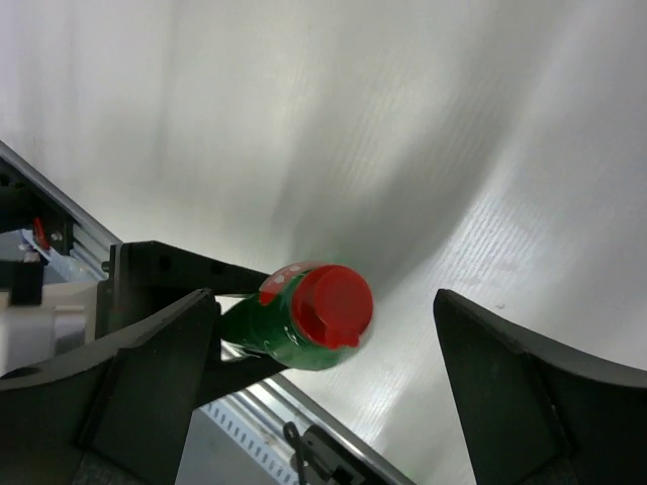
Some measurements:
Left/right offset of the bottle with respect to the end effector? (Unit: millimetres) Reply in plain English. Best guess: 6 millimeters left.
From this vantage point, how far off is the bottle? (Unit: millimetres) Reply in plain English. 142 millimeters from the camera.
